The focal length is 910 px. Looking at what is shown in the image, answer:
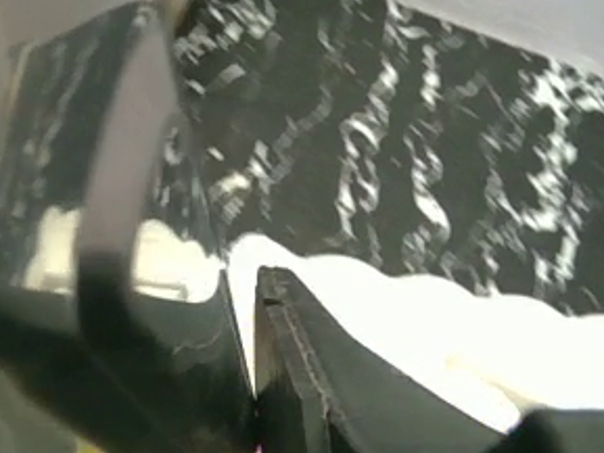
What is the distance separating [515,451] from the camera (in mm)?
41

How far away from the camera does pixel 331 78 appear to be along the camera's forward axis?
693mm

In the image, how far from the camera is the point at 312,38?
2.317 feet

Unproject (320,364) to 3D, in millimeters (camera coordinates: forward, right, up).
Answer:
(99, 2, -15)

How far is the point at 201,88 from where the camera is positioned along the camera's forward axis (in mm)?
664

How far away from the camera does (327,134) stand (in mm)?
669

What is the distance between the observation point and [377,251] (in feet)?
2.09

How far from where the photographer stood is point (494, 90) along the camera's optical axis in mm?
720

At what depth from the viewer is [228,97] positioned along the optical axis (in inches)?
26.23

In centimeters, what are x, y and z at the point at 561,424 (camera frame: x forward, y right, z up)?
(3.7, 1.0, -0.8)

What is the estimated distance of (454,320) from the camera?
0.33m
